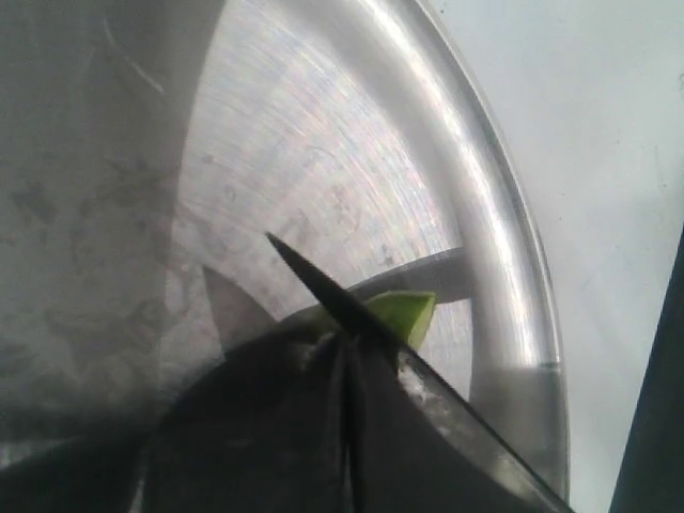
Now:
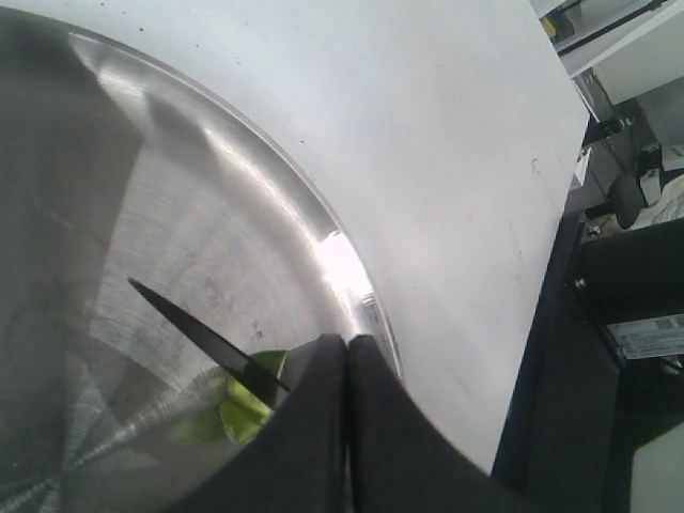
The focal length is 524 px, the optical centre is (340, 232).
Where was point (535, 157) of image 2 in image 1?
[682, 71]
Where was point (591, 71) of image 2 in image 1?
out of view
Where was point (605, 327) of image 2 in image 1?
out of view
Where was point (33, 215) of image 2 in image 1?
[108, 63]
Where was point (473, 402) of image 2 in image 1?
[613, 361]
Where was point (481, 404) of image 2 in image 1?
[620, 364]
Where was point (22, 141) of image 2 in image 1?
out of view
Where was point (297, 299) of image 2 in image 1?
[434, 219]
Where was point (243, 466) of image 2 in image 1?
on the gripper
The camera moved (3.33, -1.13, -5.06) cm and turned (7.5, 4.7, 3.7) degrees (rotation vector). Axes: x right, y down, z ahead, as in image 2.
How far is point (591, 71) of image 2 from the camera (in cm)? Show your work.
Match in image 1: out of view, so can't triangulate
Estimated depth ≈ 310.8 cm
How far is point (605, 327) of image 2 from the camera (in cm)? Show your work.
Match in image 1: out of view, so can't triangulate
Estimated depth ≈ 40.0 cm
